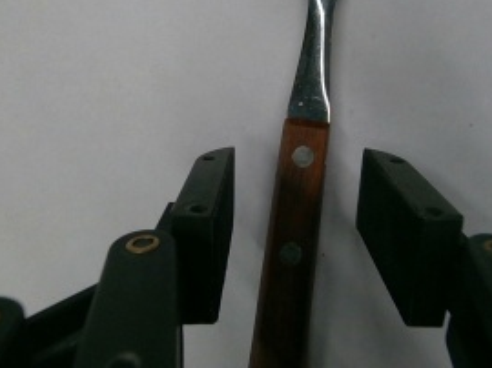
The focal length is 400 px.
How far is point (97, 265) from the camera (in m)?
0.12
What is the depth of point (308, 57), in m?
0.12
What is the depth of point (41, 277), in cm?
12.1
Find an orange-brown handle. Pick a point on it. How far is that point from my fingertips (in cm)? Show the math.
Where the fingertips would meet: at (289, 172), depth ~ 11.2 cm
Orange-brown handle: at (279, 348), depth ~ 8.8 cm
Ahead = object depth - fingertip depth = 8.8 - 11.2 = -2.4 cm
Right of the fingertips ~ -0.4 cm
Down from the fingertips ~ 3.8 cm
Straight-line distance = sqrt(ahead**2 + right**2 + down**2) = sqrt((-2.4)**2 + (-0.4)**2 + 3.8**2) = 4.5 cm
